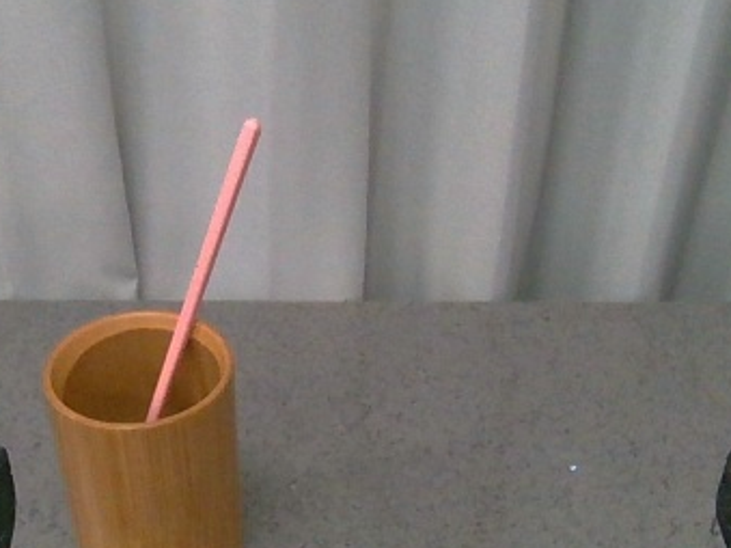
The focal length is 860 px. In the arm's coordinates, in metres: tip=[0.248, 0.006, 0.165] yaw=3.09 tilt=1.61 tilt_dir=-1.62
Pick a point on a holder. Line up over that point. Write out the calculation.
Holder: pixel (145, 469)
Where the gripper would land: below the picture
Gap right in the picture ~ -0.068 m
Gap up in the picture ~ 0.191 m
Picture right, in the arm's axes = (cos(yaw), sin(yaw)) = (cos(3.09), sin(3.09)) = (-0.999, 0.052)
Picture up, in the arm's axes = (-sin(yaw), cos(yaw)) = (-0.052, -0.999)
Move = gap right * picture right + gap up * picture up = -0.068 * (-0.999, 0.052) + 0.191 * (-0.052, -0.999) = (0.058, -0.194) m
Target = tip + move = (0.248, 0.006) + (0.058, -0.194) = (0.306, -0.188) m
Distance to move = sqrt(0.058**2 + (-0.194)**2) = 0.202 m
Lined up before moving (within 0.02 m)? 0.202 >= 0.02, so no
